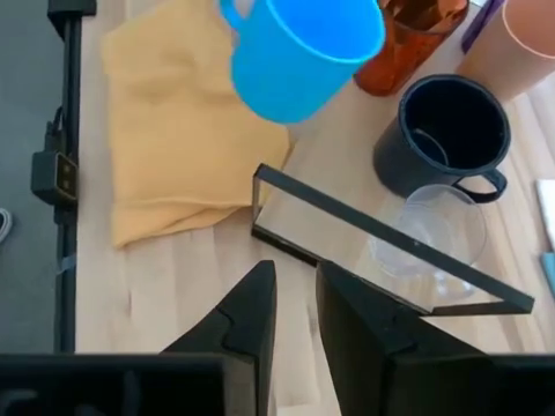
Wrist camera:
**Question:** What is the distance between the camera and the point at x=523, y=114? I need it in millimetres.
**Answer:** 512 millimetres.

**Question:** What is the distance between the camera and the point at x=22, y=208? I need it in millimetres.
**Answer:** 1245 millimetres.

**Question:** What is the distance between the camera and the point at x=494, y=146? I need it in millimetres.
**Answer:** 350 millimetres.

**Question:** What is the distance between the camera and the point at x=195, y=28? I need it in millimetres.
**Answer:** 464 millimetres.

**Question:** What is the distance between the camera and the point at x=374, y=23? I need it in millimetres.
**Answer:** 247 millimetres.

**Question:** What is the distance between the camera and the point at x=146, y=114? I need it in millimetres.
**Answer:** 438 millimetres.

